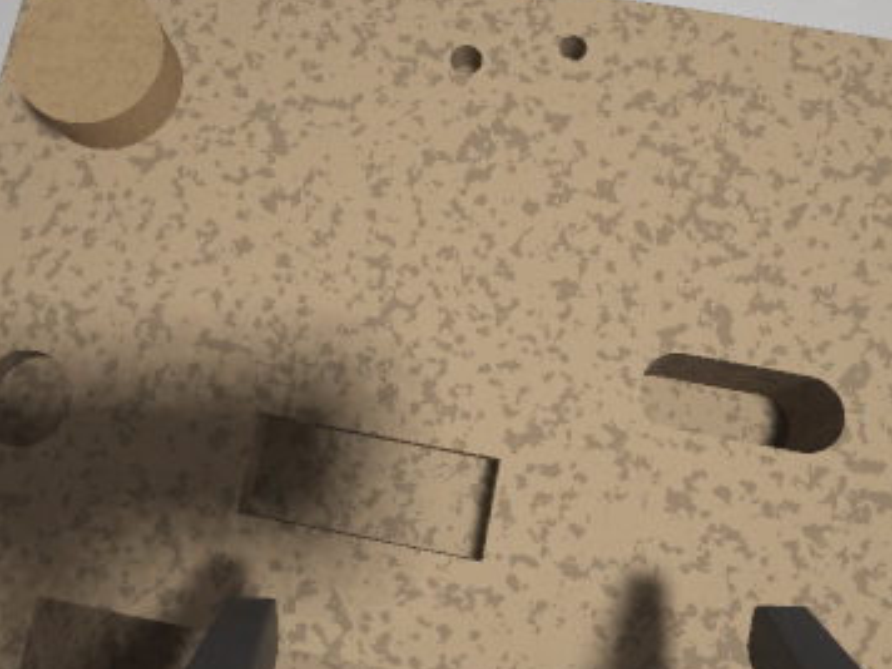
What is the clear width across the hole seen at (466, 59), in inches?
Approx. 0.2 in
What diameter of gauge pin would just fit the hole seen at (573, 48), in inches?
Approx. 0.2 in
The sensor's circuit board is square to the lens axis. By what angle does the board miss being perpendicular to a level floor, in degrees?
Approx. 79 degrees
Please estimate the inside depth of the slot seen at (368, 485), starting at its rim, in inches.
Approx. 0.3 in
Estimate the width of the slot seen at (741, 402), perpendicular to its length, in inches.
Approx. 0.5 in
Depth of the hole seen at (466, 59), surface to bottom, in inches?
Approx. 0.3 in
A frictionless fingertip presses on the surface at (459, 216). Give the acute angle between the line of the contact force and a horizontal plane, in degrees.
Approx. 90 degrees
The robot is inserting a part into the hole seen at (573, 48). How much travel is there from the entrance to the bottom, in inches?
Approx. 0.3 in
